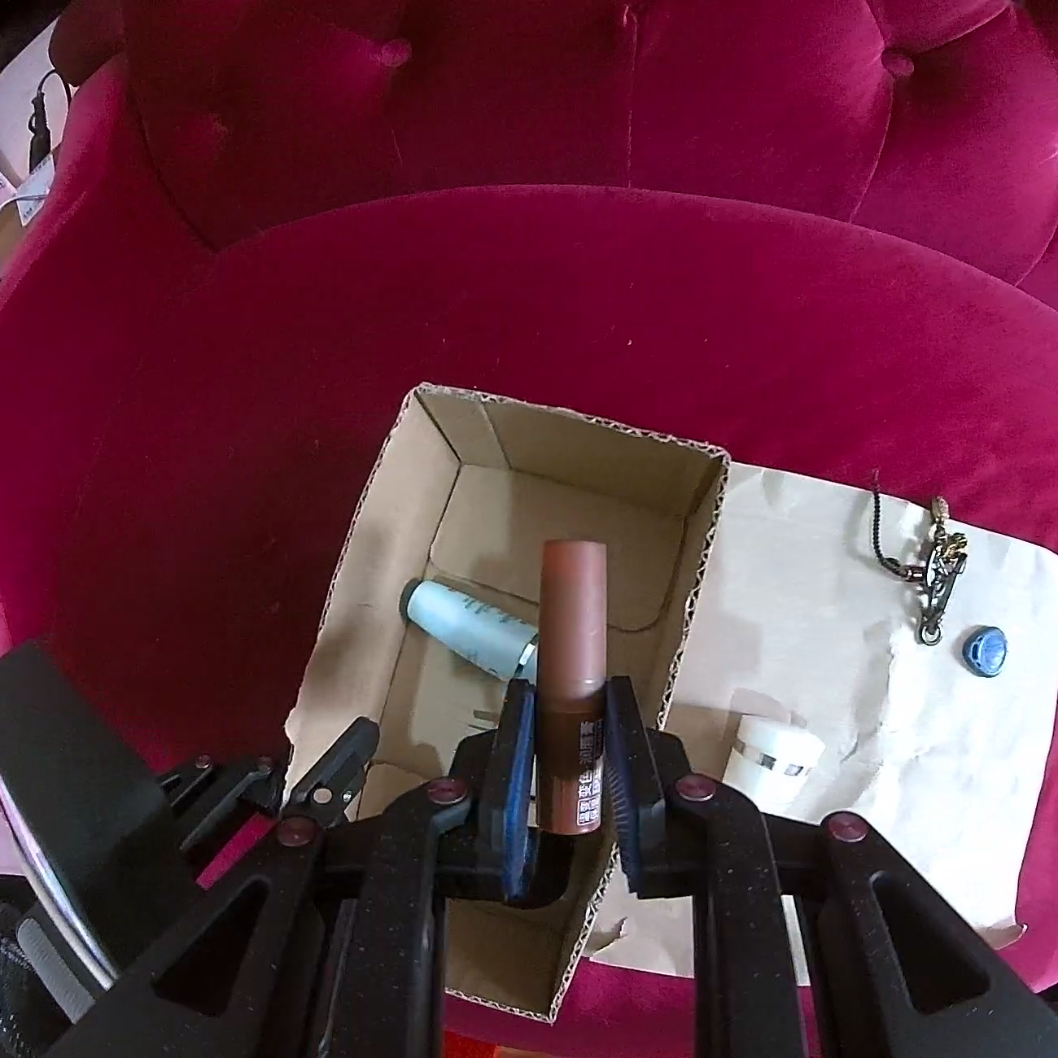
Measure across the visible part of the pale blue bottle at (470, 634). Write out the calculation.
Physical size ≈ 2.4 cm
Endpoints: (460, 656), (486, 603)
Apparent size = sqrt((486 - 460)^2 + (656 - 603)^2) = 59 px
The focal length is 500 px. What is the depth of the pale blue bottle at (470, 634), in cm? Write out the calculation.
Depth = focal length * physical size / apparent size = 500 * 2.4 / 59 = 20.3 cm
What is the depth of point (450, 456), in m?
0.206
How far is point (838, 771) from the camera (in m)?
0.183
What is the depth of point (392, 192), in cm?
29.7
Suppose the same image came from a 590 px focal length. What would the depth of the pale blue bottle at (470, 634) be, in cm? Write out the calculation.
Depth = focal length * physical size / apparent size = 590 * 2.4 / 59 = 24.0 cm
